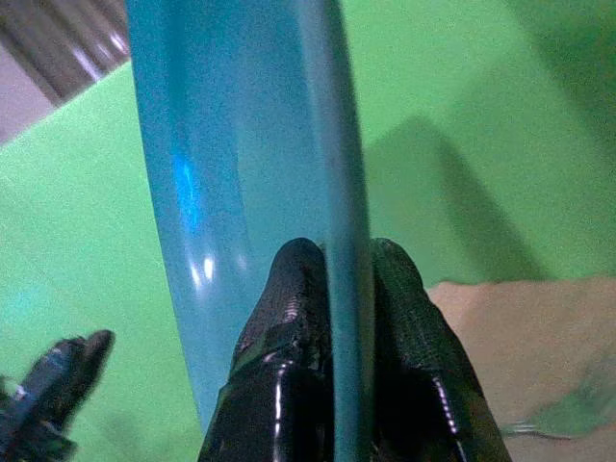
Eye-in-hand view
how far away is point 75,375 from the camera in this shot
260 mm

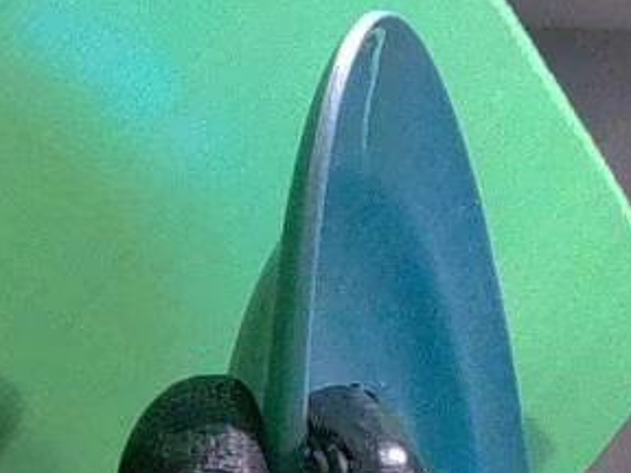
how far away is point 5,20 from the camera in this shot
337 mm

